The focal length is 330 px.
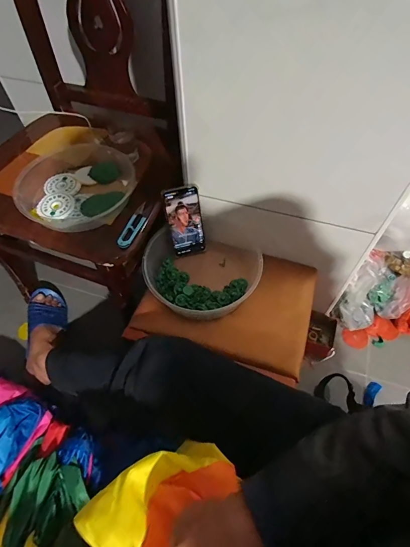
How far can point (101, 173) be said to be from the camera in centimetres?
73.9

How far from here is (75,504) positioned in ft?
1.925

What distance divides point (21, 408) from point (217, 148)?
2.188ft

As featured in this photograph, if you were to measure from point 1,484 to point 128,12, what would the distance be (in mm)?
934

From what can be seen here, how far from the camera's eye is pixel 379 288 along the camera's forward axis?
0.909 meters

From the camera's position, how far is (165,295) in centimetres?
67.5

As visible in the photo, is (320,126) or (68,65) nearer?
(320,126)

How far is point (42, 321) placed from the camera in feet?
2.910

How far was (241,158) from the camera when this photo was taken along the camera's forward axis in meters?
0.649

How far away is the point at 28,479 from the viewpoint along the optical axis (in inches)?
24.93

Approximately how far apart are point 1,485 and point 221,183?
71.5cm

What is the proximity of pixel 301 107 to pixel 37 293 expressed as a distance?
806mm

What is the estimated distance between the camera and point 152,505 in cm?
40.6

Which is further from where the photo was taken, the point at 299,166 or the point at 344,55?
the point at 299,166

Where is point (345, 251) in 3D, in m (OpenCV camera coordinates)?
(0.297, -0.046, 0.694)

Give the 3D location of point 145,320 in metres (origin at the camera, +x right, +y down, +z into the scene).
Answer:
(-0.122, 0.096, 0.679)

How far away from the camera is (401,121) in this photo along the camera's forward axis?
482 mm

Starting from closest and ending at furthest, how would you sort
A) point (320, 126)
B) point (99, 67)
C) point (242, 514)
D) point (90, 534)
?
point (242, 514), point (90, 534), point (320, 126), point (99, 67)

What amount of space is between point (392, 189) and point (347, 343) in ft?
1.655

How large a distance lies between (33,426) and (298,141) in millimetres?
768

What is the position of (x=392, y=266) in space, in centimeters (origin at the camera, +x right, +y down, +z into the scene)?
(53.5, -2.1, 94.0)

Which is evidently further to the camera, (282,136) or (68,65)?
(68,65)

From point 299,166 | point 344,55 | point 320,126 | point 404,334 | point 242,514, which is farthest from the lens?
point 404,334
